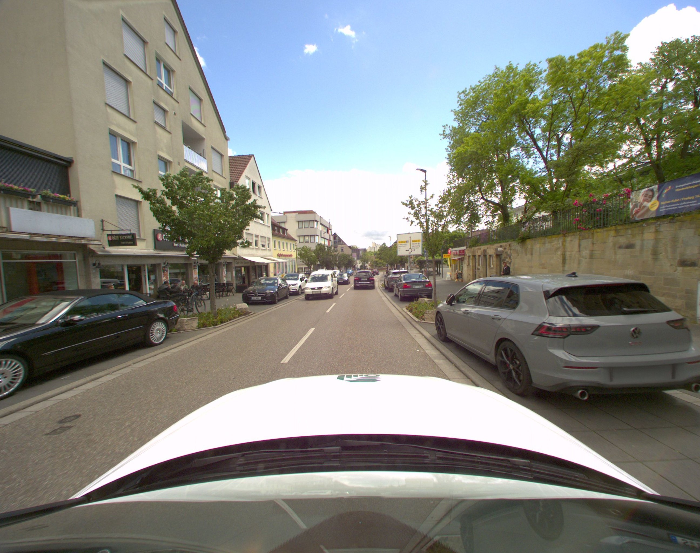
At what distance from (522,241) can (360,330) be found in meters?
11.6

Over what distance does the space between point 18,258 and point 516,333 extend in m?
13.7

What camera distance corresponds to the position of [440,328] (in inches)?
234

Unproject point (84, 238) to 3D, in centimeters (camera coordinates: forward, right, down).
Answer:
(978, -1011, -137)

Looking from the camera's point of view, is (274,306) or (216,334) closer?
(216,334)

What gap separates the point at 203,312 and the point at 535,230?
1586 cm

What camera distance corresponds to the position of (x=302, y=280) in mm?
20865

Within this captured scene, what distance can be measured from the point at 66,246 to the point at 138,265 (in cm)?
351

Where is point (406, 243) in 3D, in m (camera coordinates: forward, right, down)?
(23.98, 4.73, -2.83)

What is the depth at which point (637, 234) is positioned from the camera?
7451mm

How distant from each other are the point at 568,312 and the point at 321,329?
5.72 metres

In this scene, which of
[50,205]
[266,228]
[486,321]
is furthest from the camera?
[266,228]

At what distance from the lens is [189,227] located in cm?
944

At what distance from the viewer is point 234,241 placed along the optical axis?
357 inches

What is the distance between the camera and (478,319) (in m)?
4.08

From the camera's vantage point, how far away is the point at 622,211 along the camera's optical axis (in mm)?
8193

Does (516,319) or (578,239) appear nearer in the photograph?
(516,319)

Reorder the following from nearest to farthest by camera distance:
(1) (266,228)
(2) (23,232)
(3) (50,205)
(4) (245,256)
(2) (23,232) → (3) (50,205) → (4) (245,256) → (1) (266,228)

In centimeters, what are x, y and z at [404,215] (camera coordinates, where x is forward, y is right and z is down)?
(1016, 194, -228)

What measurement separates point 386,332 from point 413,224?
462cm

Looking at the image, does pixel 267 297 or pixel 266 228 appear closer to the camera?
pixel 267 297

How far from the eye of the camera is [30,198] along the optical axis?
8.29 m

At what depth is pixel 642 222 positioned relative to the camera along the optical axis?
7307 mm
